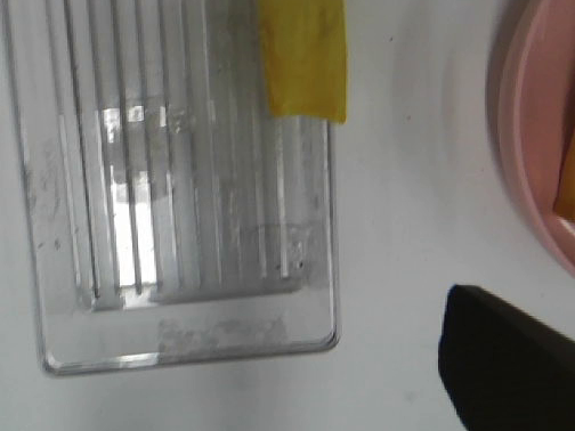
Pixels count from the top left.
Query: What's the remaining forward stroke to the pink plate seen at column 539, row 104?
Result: 17.4 centimetres forward.
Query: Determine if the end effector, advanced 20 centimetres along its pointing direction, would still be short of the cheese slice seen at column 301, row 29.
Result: no
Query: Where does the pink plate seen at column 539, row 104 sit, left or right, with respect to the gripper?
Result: Looks like right.
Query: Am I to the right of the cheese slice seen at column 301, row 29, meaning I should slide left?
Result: no
